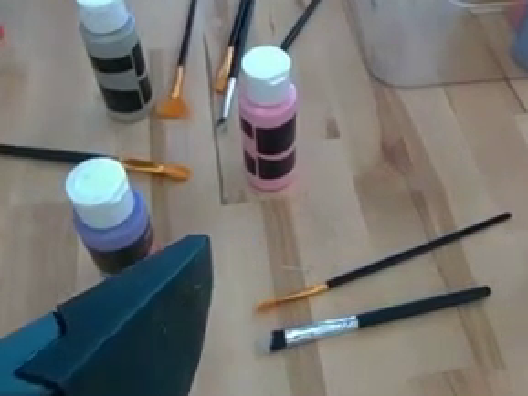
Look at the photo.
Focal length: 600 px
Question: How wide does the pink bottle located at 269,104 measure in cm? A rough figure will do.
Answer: 3 centimetres.

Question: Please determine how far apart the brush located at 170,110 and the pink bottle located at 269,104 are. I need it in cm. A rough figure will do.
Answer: 12 centimetres.

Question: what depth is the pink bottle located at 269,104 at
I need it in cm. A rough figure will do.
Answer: 33 centimetres.

